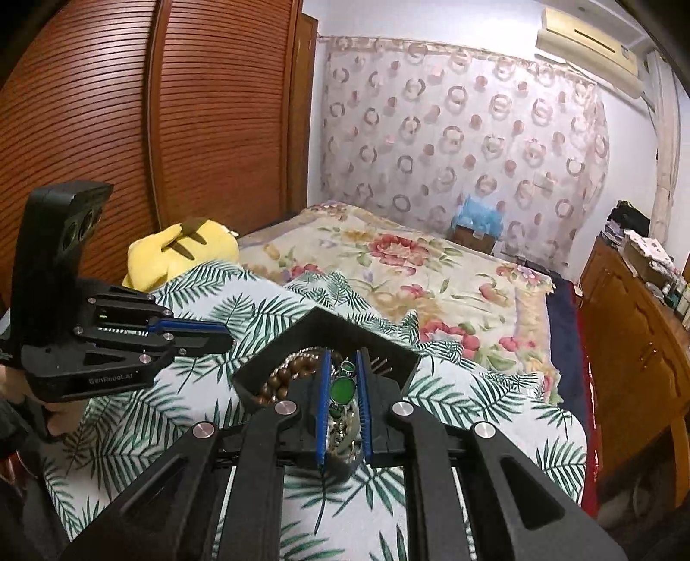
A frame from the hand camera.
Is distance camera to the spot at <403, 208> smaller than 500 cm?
yes

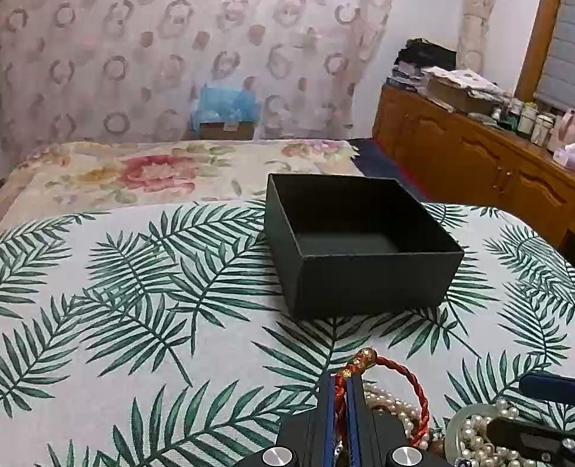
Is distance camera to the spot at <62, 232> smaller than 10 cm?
no

